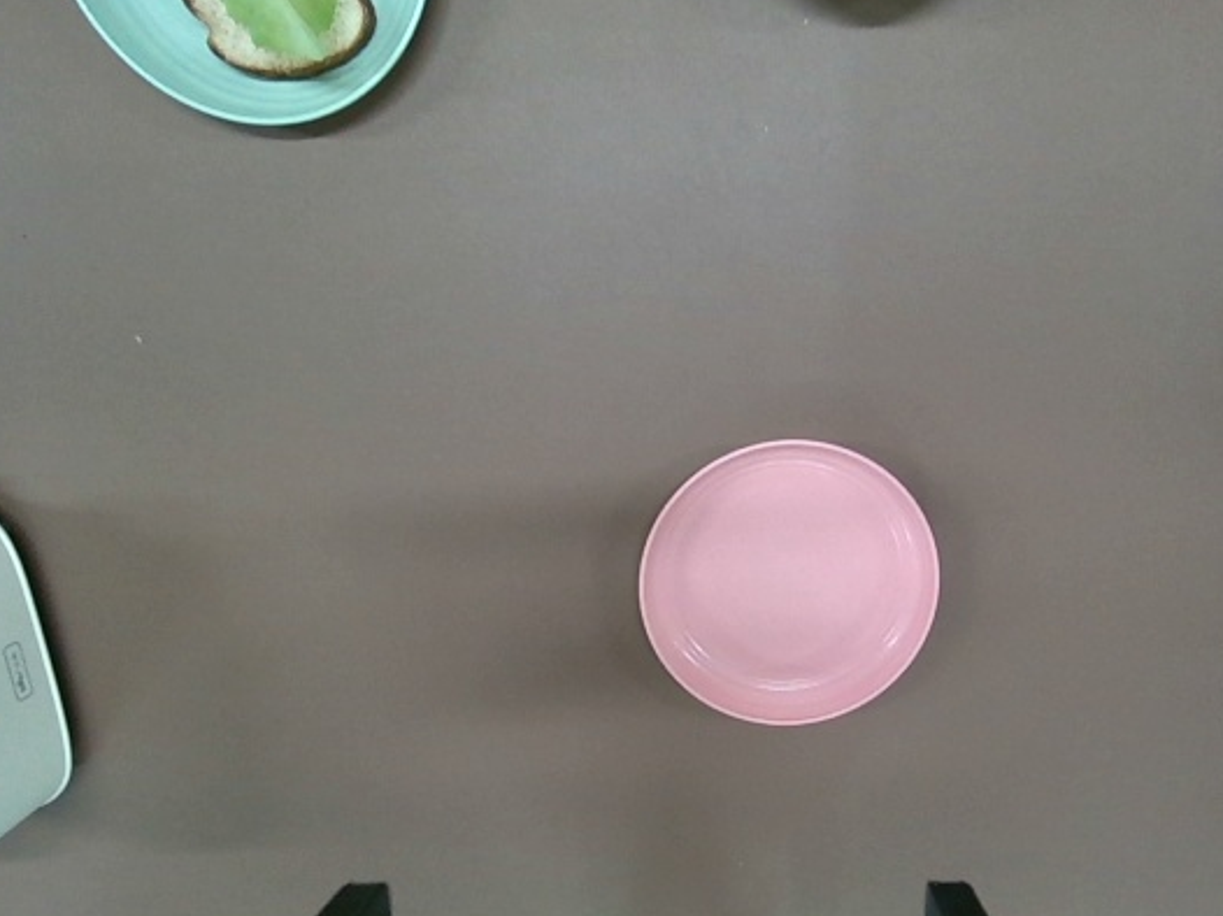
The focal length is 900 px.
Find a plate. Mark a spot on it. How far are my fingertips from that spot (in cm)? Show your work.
Where the fingertips would meet: pixel (662, 901), depth ≈ 16.4 cm
Plate: pixel (791, 561), depth ≈ 61.0 cm
Forward = object depth − fingertip depth = 61.0 − 16.4 = 44.6 cm
Right of the fingertips ≈ 6.0 cm
Down from the fingertips ≈ -6.2 cm
Straight-line distance = √(forward² + right² + down²) = √(44.6² + 6.0² + (-6.2)²) = 45.4 cm
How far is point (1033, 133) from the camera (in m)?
0.537
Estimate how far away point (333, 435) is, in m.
0.578
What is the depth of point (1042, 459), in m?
0.598
